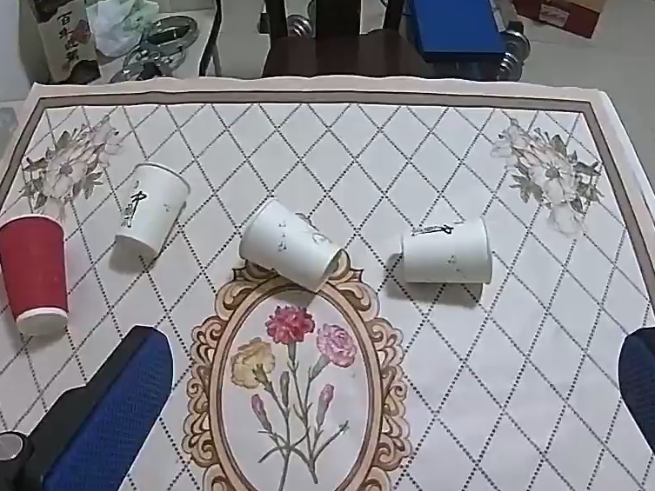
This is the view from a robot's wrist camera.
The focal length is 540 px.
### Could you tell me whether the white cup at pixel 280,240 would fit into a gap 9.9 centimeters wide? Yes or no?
Yes.

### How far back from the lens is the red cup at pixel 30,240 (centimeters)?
46.5 centimeters.

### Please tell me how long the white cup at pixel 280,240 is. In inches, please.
3.6 inches.

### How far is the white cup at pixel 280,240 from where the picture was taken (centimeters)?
51.9 centimeters.

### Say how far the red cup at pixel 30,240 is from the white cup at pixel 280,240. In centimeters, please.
27.6 centimeters.

